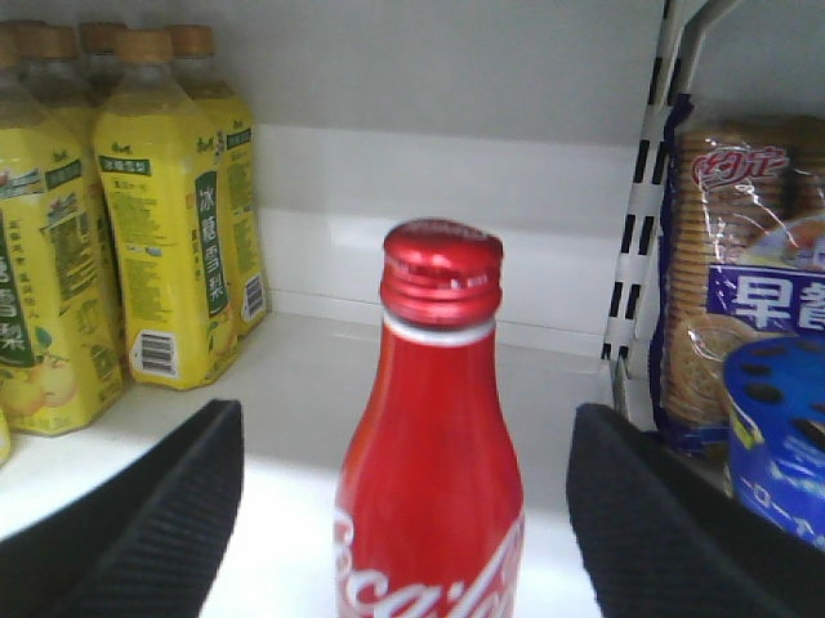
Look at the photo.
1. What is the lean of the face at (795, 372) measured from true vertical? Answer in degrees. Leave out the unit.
86
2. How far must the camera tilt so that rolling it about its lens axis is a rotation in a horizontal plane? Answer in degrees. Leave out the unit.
64
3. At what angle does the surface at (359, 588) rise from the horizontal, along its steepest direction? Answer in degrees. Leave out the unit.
88
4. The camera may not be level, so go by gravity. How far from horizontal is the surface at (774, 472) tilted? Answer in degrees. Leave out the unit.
75
